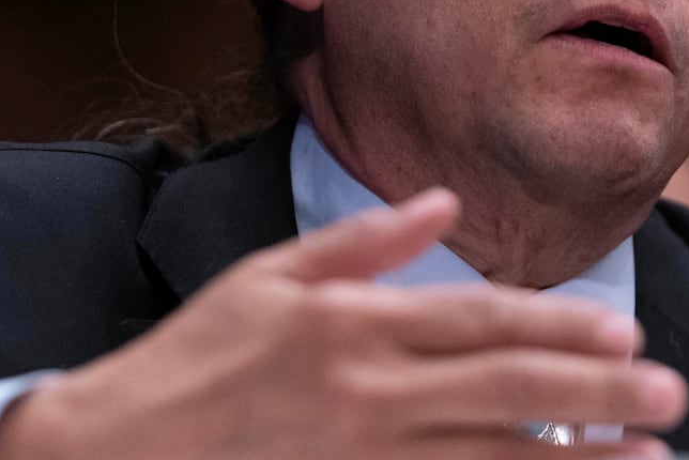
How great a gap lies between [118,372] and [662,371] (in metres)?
0.30

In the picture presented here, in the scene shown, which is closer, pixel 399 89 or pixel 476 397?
pixel 476 397

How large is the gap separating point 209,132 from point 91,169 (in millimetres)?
743

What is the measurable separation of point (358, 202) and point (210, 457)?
5.91 feet

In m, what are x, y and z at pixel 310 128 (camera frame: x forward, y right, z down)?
(3.90, -0.04, -0.11)

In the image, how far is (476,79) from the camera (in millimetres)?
3408

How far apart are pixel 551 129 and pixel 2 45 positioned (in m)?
5.98

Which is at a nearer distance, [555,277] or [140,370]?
[140,370]

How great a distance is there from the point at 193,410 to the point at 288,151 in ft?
6.22

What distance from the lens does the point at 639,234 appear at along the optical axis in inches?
159

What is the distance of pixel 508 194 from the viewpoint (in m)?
3.52

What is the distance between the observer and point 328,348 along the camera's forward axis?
1868 millimetres

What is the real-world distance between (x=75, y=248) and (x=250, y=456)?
146cm

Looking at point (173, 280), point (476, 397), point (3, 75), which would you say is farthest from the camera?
point (3, 75)

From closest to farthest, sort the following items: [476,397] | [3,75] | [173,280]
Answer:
1. [476,397]
2. [173,280]
3. [3,75]

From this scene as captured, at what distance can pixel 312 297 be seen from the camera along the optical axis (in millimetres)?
1875

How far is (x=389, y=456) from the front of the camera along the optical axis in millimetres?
1896

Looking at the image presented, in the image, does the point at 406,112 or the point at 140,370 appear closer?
the point at 140,370

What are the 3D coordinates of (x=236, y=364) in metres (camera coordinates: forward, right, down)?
(1.89, -0.06, 0.07)

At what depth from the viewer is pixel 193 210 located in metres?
3.50

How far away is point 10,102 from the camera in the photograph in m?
9.26

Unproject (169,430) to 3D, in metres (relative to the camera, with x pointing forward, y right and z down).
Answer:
(1.93, -0.09, 0.11)

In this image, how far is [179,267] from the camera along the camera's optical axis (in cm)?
337
